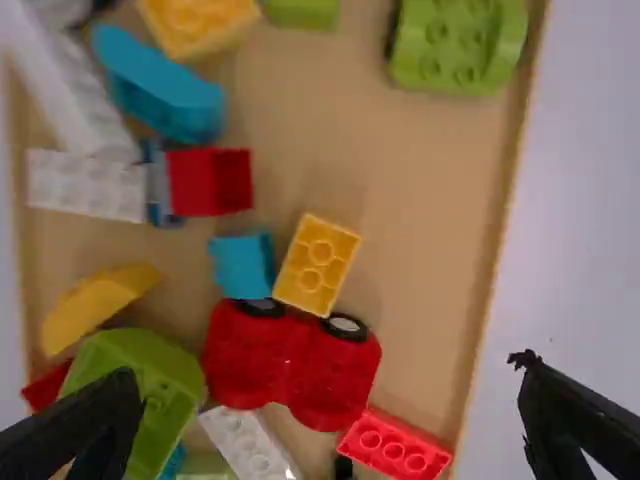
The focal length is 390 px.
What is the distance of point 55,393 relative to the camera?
224 millimetres

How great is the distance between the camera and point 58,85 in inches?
6.54

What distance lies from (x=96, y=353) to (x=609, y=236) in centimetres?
28.1

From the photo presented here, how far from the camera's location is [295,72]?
0.204 metres

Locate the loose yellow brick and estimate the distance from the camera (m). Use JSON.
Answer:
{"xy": [317, 266], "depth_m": 0.201}

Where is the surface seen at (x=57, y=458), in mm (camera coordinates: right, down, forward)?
(-47, 37, 67)

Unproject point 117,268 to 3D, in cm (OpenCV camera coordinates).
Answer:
(-12.0, 1.4, 22.0)

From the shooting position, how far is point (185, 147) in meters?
0.205

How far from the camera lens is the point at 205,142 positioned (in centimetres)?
20.7

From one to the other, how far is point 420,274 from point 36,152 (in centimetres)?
22.1

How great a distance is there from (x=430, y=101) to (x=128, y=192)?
0.554 feet

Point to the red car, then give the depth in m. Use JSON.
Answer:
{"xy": [292, 366], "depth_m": 0.212}

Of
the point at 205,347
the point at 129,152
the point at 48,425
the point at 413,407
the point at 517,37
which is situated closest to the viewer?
the point at 48,425

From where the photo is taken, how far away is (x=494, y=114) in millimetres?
204

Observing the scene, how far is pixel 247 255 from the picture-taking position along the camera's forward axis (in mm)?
197

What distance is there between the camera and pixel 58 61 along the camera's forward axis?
16.8 centimetres

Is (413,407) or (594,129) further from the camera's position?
(413,407)

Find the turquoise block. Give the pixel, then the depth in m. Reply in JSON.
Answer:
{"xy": [243, 266], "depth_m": 0.200}

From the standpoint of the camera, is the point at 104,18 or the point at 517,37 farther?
the point at 104,18

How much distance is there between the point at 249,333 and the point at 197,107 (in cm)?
11.5
